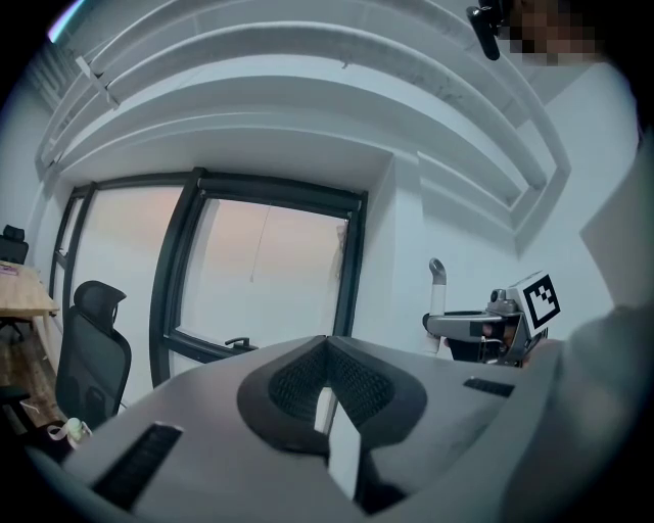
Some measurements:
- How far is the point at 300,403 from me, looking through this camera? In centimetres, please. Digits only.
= 6.8
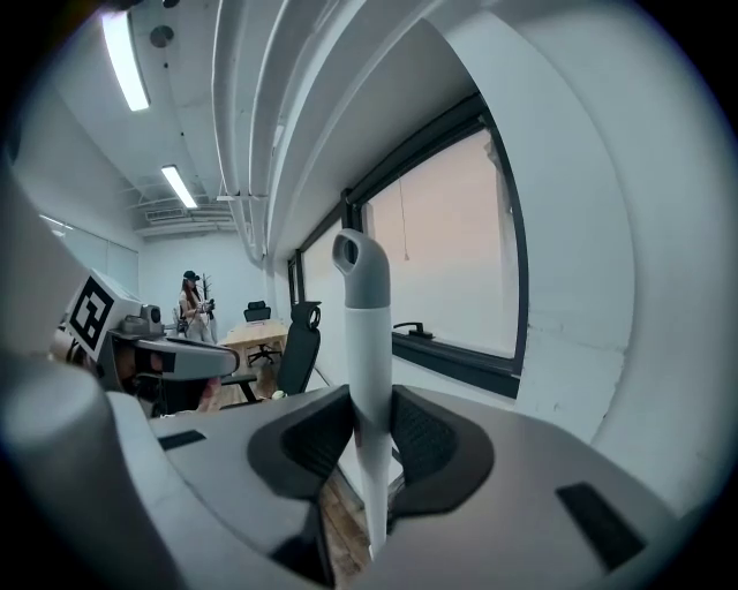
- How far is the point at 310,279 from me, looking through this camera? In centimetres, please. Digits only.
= 212.1
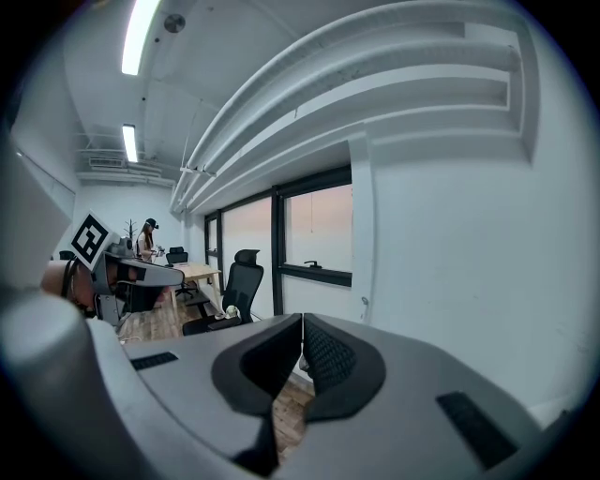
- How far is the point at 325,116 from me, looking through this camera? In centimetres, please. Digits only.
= 75.0
